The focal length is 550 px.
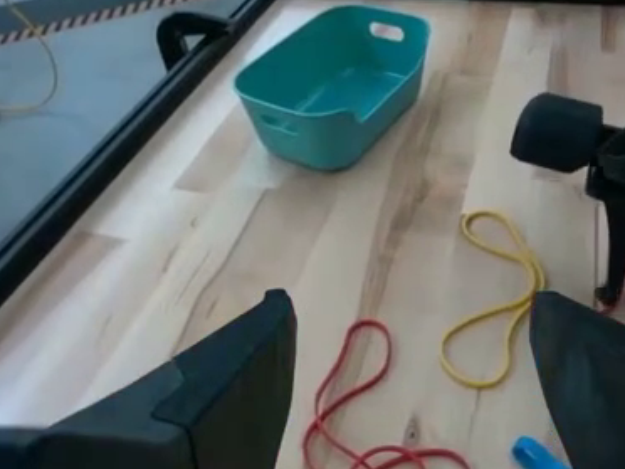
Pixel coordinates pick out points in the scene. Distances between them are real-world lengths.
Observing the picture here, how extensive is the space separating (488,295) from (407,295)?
4.7 centimetres

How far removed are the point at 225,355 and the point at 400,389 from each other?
0.22 m

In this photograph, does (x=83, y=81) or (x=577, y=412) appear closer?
(x=577, y=412)

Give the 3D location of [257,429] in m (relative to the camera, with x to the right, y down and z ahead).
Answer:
(-0.008, 0.029, 0.083)

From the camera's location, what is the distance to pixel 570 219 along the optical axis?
0.34 meters

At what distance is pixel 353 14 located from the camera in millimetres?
471

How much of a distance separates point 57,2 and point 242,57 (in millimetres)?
3135

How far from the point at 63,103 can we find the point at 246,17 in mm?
2037

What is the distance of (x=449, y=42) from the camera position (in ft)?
1.69

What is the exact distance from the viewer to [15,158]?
2111 mm

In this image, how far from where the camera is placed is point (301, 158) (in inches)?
15.97

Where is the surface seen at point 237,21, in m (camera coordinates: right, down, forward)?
(-0.077, -0.224, 0.575)

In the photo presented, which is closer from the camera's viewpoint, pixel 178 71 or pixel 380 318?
pixel 380 318

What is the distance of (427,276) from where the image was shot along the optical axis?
0.33m

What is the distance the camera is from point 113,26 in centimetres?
283.5

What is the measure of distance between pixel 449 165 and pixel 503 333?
146 mm

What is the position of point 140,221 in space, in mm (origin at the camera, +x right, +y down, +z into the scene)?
(-123, -10, 407)

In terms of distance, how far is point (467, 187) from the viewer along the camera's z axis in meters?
0.37

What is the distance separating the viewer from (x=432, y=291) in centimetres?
32.0

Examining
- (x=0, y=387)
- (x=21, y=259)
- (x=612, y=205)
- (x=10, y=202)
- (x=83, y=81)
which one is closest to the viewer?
(x=612, y=205)

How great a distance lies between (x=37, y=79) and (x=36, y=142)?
0.53 metres

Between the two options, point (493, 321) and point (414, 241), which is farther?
point (414, 241)

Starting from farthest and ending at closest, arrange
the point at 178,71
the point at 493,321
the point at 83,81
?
1. the point at 83,81
2. the point at 178,71
3. the point at 493,321
